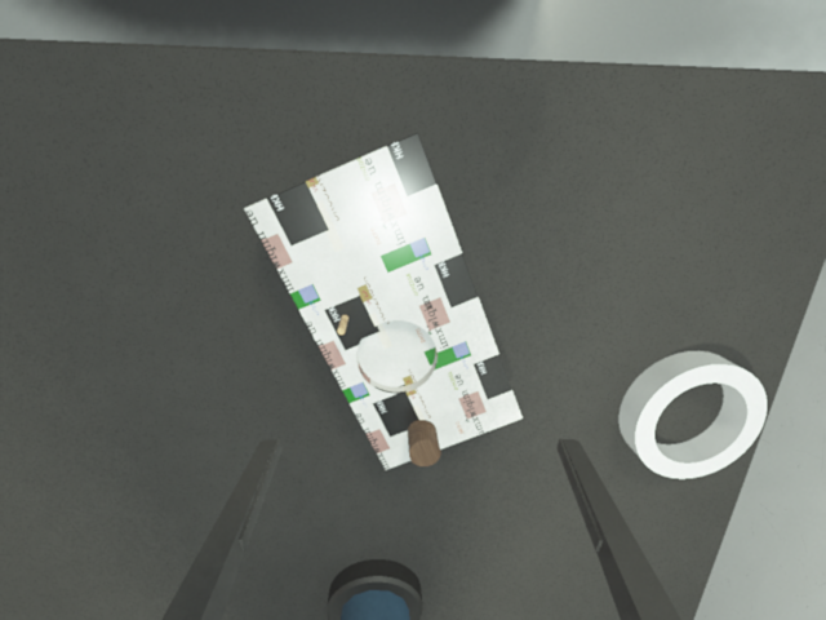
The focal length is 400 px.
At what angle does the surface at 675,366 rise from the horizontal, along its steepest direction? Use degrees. ~90 degrees.
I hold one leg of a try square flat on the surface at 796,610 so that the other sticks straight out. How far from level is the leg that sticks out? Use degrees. ~0 degrees.
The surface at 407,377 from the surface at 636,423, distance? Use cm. ~19 cm.
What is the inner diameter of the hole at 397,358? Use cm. ~5 cm.
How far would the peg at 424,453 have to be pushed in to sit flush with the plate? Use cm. ~2 cm.
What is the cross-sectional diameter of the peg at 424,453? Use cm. ~2 cm.
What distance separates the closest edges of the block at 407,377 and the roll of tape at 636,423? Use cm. ~10 cm.
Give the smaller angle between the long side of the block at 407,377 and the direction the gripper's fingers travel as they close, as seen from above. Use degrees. ~68 degrees.
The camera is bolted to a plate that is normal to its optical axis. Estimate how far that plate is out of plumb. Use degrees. ~70 degrees.
